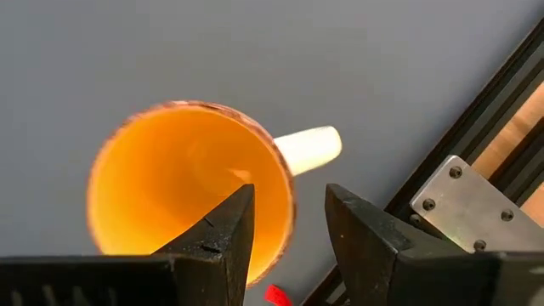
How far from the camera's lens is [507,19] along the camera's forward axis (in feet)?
0.74

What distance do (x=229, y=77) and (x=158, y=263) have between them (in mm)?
209

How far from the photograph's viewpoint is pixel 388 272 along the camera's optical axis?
2.39 inches

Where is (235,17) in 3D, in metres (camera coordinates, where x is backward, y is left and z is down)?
(-0.219, 0.031, -0.109)

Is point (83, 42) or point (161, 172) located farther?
point (83, 42)

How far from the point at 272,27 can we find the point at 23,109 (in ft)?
0.71

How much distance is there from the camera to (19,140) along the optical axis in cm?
22.7

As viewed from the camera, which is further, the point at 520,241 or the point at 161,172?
the point at 520,241

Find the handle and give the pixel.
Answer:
(308, 145)

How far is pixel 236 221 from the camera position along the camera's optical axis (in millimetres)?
73

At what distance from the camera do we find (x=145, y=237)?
13.3 centimetres

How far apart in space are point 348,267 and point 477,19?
9.80 inches

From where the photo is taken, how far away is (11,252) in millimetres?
242

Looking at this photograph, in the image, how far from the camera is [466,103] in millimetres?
237

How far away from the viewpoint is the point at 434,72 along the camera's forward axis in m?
0.23

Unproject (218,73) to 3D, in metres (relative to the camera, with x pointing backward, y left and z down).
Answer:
(-0.226, 0.046, -0.066)

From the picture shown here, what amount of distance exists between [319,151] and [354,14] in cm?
13.3

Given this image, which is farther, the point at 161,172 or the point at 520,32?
the point at 520,32
